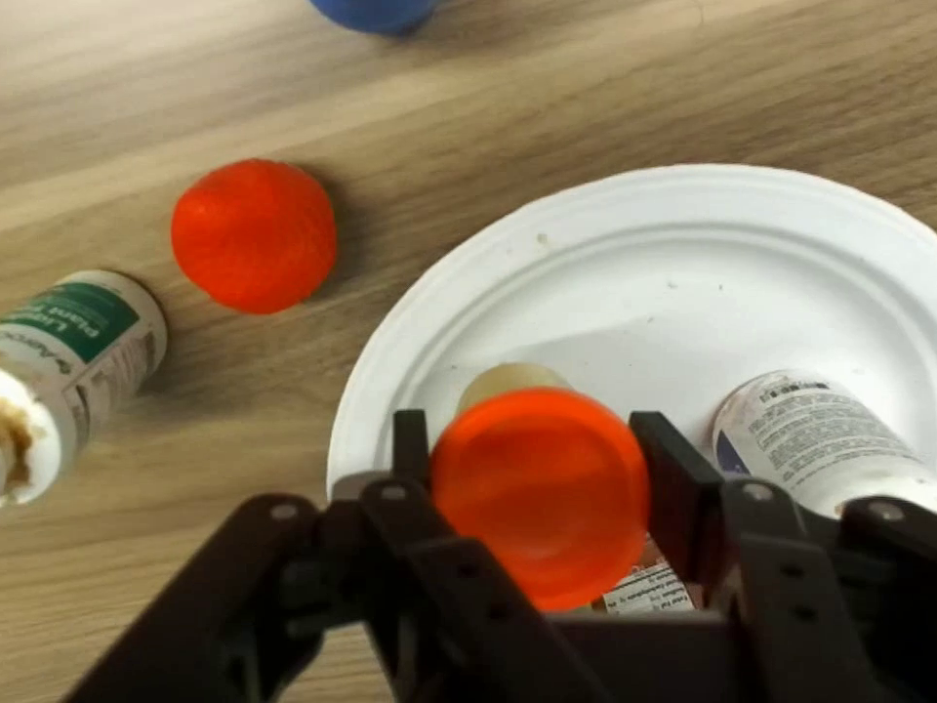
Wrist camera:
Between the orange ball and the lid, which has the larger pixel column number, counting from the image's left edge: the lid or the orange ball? the lid
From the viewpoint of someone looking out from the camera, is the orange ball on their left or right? left
